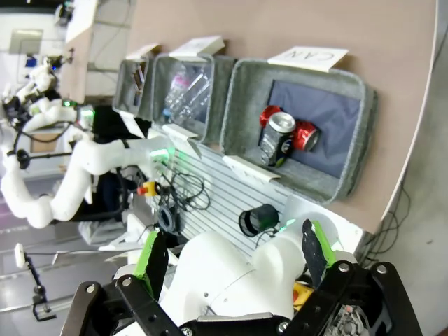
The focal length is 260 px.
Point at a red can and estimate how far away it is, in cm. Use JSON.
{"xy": [304, 136], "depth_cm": 47.7}
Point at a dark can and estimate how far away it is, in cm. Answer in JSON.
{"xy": [278, 142], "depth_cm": 48.6}
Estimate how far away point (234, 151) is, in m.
0.591
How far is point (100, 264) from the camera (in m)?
3.336
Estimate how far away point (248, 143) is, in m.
0.606
